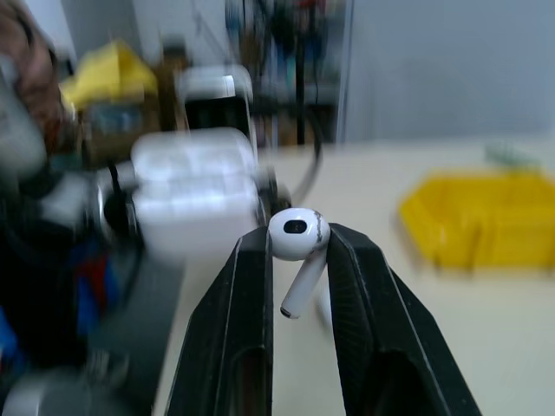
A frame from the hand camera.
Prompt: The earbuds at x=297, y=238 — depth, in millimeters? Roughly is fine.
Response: 94 millimeters or so.

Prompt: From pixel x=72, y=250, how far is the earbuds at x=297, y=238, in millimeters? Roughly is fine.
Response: Just about 277 millimeters.

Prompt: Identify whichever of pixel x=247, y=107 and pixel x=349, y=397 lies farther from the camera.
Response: Pixel x=247, y=107, it's more distant.

